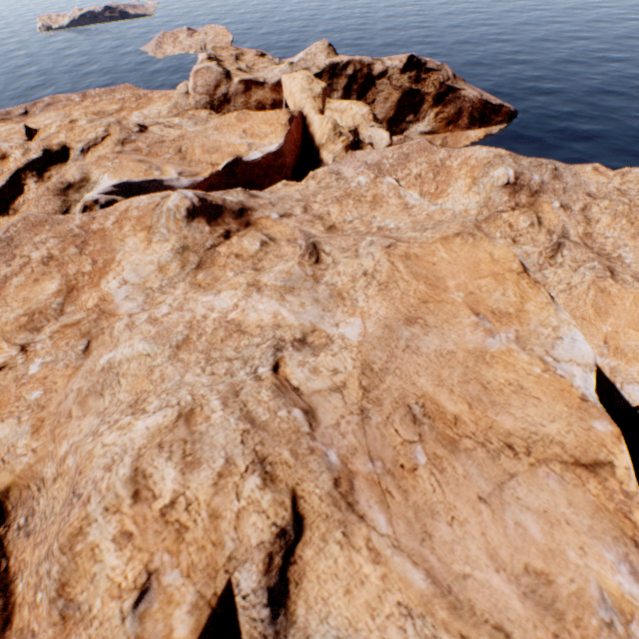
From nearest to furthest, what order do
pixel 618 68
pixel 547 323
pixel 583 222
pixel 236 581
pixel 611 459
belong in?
pixel 236 581, pixel 611 459, pixel 547 323, pixel 583 222, pixel 618 68

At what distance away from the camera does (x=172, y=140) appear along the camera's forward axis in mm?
36438

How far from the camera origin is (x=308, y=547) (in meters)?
9.56

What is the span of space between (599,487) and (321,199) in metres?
23.0

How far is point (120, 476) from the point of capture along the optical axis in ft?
33.2

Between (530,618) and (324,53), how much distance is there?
2573 inches

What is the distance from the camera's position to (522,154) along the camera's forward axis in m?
47.2

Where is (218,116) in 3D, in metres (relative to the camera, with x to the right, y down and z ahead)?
(-14.33, -28.74, 45.19)

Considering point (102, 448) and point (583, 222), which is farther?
point (583, 222)

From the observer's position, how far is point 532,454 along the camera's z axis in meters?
11.7

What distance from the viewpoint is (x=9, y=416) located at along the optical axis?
46.1ft

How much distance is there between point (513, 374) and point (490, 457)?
3838 millimetres

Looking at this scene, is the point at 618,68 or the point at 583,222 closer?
the point at 583,222

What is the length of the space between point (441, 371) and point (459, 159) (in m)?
26.6

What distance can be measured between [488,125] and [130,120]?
56.7 metres

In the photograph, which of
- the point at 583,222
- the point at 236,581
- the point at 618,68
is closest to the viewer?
the point at 236,581

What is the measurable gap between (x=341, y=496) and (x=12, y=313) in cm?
2004

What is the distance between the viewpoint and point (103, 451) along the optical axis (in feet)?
36.2

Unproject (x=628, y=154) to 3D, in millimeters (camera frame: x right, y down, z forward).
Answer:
(44188, -23629, 45688)

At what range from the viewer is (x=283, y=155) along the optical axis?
114 ft

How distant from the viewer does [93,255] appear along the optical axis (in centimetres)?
2059

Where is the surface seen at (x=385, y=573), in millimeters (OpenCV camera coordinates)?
(1830, 7002, 8805)

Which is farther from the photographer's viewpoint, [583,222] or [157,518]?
[583,222]
